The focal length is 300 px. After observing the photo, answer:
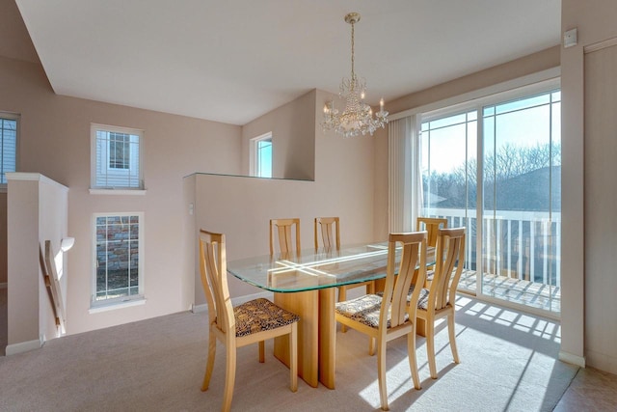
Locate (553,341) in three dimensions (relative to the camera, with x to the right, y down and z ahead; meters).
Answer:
(2.10, 1.16, 2.55)

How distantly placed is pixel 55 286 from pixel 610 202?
4.55 m

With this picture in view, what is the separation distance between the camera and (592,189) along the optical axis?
213 centimetres

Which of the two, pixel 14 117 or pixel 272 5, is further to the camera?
pixel 14 117

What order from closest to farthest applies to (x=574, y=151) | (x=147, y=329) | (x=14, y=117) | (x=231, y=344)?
(x=231, y=344) → (x=574, y=151) → (x=147, y=329) → (x=14, y=117)

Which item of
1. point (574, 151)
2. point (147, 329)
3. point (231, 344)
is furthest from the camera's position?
point (147, 329)

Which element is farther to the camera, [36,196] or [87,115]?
[87,115]

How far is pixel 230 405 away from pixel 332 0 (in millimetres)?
2881

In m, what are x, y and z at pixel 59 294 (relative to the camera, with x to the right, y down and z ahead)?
(-2.55, 0.91, 3.04)

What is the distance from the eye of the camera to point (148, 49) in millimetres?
3037

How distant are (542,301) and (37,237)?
4774 millimetres

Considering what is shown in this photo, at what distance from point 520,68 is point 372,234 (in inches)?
110

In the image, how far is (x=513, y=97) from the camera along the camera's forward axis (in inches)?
132

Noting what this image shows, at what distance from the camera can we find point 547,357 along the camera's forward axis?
2.29 metres

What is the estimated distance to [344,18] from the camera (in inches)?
99.7

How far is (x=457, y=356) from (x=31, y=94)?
5.87m

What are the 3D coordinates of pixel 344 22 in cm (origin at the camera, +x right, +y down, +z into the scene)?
(31, -159, 259)

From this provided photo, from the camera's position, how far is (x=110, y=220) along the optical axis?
184 inches

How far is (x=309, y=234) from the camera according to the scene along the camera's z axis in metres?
4.23

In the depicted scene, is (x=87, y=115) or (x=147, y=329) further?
(x=87, y=115)

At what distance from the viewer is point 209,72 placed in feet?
11.8

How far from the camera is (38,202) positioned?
94.0 inches

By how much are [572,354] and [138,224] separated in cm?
549
